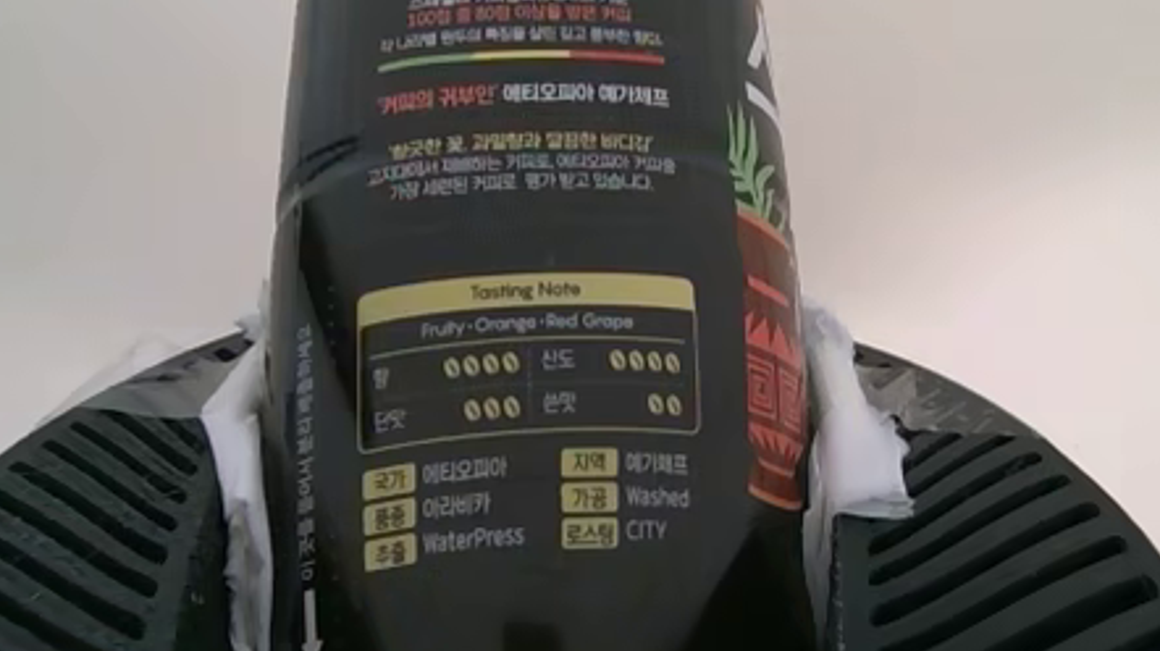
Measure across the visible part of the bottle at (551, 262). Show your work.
True size ≈ 5.3 cm
Endpoints: (275, 265), (792, 260)
Size in pixels = √((792 - 275)² + (265 - 260)²) = 517 px
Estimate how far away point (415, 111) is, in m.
0.100
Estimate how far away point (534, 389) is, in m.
0.092
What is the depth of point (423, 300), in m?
0.095
